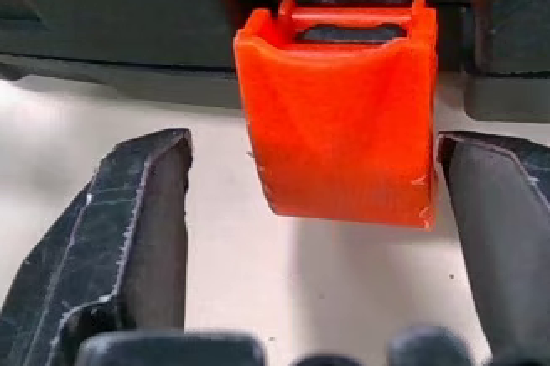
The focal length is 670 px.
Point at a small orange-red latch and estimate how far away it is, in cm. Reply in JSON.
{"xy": [336, 79], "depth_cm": 9.0}
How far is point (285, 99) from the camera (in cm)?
9.4
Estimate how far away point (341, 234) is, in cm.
12.8
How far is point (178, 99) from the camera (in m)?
0.14
